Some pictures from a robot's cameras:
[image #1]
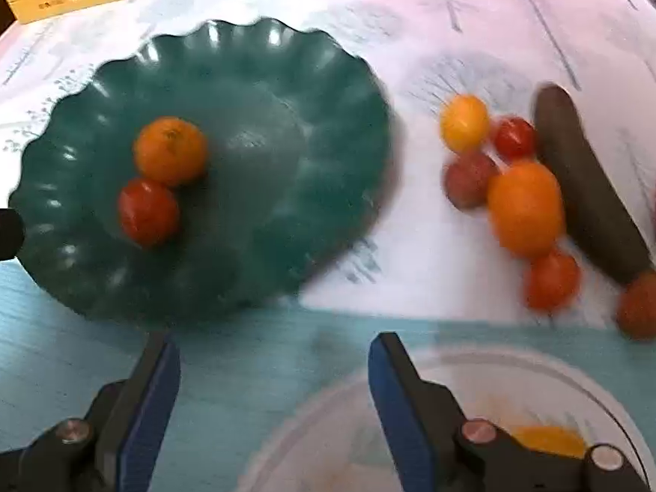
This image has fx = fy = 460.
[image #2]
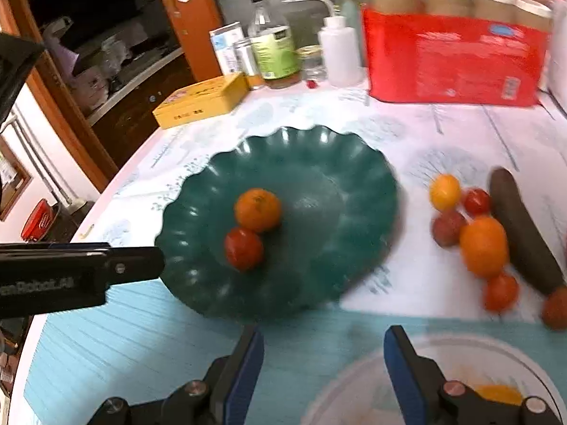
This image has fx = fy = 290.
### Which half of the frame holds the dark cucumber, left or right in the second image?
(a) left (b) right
b

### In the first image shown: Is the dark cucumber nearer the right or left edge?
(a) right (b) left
a

